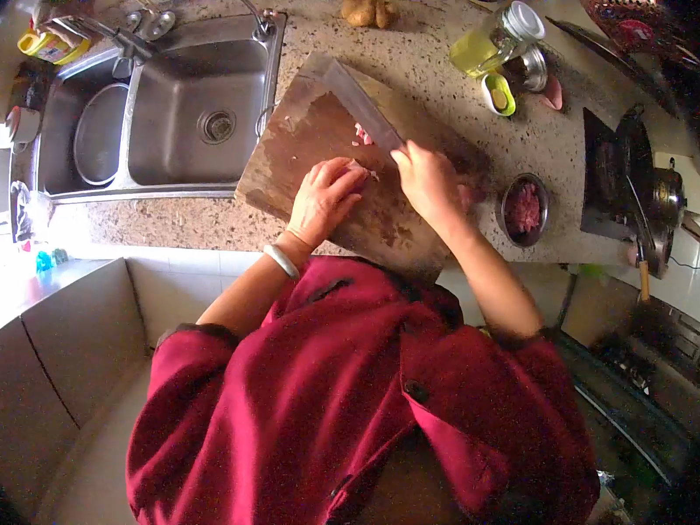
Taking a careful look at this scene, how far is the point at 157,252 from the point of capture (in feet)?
3.446

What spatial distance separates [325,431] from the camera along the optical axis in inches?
5.88

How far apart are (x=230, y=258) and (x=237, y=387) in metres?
1.092

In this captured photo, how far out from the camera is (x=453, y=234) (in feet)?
0.952

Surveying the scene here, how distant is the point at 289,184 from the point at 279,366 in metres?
0.297

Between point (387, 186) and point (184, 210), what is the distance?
36.5cm

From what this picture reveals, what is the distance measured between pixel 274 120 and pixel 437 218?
288 mm

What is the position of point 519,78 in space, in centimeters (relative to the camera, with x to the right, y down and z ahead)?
(39.6, -40.7, 41.3)

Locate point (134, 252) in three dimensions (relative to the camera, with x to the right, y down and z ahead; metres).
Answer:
(-1.050, -0.033, 1.009)

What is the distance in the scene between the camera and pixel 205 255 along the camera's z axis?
1.126m

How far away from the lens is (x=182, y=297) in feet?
3.876

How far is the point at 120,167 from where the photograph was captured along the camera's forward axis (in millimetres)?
377

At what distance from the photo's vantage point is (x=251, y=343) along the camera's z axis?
22.2cm

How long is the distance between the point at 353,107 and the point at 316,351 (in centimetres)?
36.4

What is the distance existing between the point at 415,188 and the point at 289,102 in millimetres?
245

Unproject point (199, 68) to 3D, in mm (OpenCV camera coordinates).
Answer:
(-384, -500, 479)

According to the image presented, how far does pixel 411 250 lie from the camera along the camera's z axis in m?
0.465

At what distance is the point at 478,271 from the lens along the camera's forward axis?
0.295 meters
